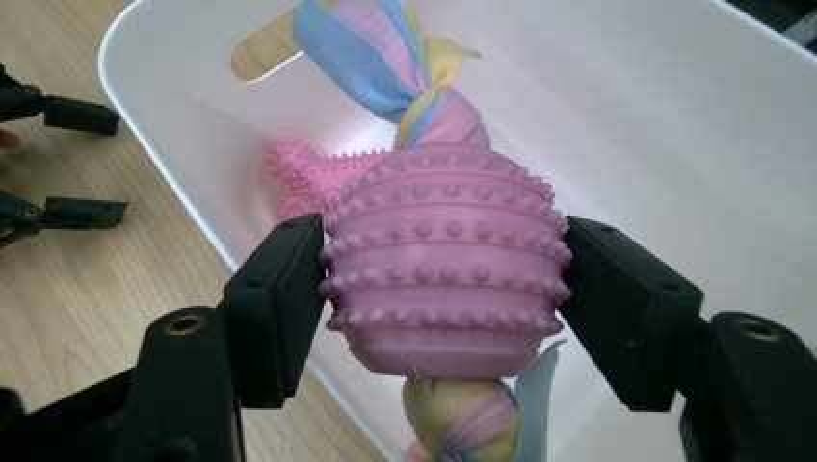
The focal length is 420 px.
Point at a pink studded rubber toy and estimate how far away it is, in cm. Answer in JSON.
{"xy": [446, 255], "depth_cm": 7.4}
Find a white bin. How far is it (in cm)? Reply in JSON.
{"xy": [644, 97], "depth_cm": 19.3}
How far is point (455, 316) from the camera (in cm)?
7.1
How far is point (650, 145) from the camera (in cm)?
20.5
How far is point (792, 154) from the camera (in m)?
0.160
